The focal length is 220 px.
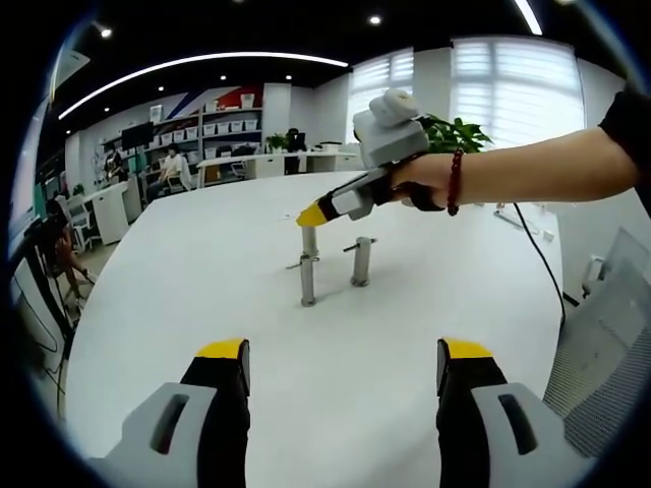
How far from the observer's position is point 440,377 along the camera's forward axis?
8.2 cm

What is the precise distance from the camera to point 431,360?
0.598 feet

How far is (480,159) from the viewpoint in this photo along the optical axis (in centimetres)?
16.3

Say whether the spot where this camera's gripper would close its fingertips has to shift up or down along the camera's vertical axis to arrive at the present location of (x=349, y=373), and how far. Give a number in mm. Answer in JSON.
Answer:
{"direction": "down", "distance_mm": 56}

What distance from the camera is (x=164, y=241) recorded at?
0.370 m

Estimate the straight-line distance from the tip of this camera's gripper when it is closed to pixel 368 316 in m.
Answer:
0.130

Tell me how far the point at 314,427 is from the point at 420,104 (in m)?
3.389

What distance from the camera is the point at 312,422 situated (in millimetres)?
127

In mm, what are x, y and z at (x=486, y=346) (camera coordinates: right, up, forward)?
(172, -115, 189)

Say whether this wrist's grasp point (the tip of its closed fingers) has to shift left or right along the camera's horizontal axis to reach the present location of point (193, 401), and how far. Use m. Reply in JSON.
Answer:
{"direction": "left", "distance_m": 0.054}

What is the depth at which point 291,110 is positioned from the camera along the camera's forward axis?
4.673 metres

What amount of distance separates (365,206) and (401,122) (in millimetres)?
101

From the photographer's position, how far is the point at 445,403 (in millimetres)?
67

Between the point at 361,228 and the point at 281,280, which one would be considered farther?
the point at 361,228

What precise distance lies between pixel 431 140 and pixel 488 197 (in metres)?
0.750

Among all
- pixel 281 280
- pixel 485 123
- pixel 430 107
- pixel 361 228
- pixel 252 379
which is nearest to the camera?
pixel 252 379

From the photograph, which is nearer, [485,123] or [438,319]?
[438,319]

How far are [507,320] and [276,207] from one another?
58.5cm

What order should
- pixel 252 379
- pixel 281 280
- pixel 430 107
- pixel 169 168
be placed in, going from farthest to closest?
pixel 169 168
pixel 430 107
pixel 281 280
pixel 252 379

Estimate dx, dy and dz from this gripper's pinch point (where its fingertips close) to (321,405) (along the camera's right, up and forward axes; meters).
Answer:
(-0.018, -0.071, 0.027)

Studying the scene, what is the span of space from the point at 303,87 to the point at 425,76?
368.0 centimetres

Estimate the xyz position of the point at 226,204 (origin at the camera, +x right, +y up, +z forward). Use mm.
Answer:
(-355, 134, 604)

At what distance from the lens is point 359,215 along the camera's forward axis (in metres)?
0.248

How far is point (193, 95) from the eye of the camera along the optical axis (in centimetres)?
331.0

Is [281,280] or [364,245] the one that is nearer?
[364,245]

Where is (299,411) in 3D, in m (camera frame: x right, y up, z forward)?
(-0.032, -0.132, 0.135)

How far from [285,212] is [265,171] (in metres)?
2.472
